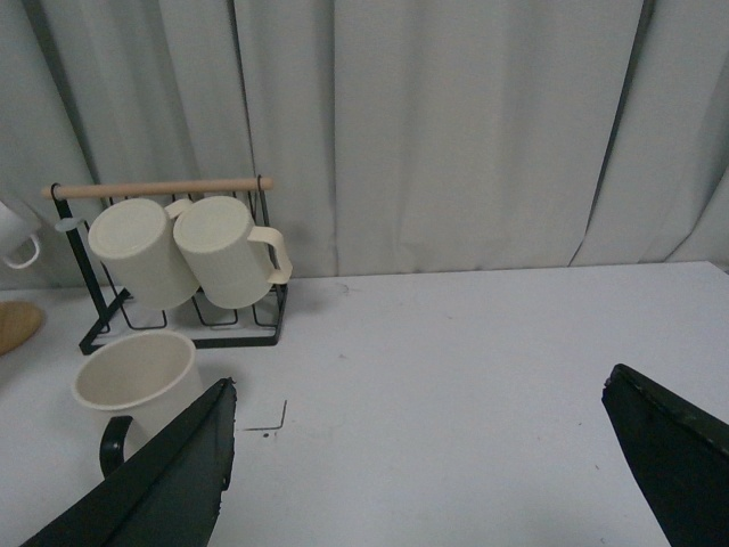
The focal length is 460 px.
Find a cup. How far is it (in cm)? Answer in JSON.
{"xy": [221, 244], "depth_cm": 41.6}
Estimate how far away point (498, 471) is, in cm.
37.3
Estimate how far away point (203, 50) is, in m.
0.448
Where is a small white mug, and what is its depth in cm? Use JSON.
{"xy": [142, 376], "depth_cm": 40.1}
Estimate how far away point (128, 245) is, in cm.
41.6
